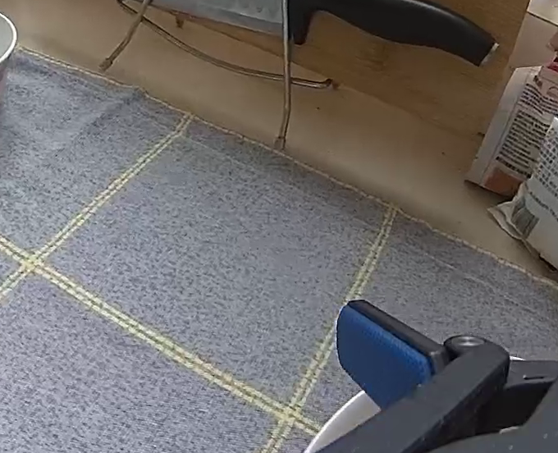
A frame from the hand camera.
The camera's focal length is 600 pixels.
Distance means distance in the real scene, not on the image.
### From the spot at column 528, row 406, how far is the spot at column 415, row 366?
2.2 centimeters

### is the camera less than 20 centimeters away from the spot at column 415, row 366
yes

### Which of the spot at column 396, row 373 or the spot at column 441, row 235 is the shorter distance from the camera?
the spot at column 396, row 373

